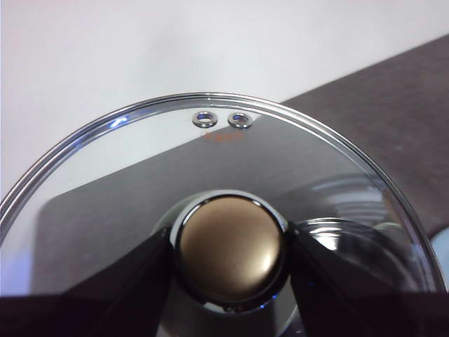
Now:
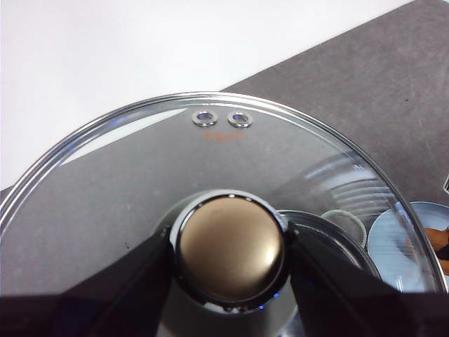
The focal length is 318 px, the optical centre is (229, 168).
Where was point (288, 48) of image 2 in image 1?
[360, 63]
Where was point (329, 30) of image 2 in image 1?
[405, 46]
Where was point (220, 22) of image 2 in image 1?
[294, 38]
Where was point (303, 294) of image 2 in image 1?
on the gripper
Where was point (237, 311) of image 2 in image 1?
moved
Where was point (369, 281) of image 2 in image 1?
on the gripper
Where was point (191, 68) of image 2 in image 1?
[262, 80]
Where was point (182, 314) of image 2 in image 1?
moved
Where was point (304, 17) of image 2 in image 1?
[378, 32]
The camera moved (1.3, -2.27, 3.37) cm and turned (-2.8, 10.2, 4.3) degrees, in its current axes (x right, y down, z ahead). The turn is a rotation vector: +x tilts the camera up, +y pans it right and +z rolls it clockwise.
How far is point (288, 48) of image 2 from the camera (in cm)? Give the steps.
In image 1: (360, 63)
Lens distortion: small
Corrected for the turn = (360, 63) rotated by (2.8, -10.2, -4.3) degrees = (291, 44)
Disparity in y = 44 - 48 = -4 px, too small to triangulate
Estimated depth ≈ 85.5 cm
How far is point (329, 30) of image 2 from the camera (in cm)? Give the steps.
In image 1: (405, 46)
Lens distortion: small
Corrected for the turn = (405, 46) rotated by (2.8, -10.2, -4.3) degrees = (330, 28)
Disparity in y = 28 - 30 = -2 px, too small to triangulate
Estimated depth ≈ 87.3 cm
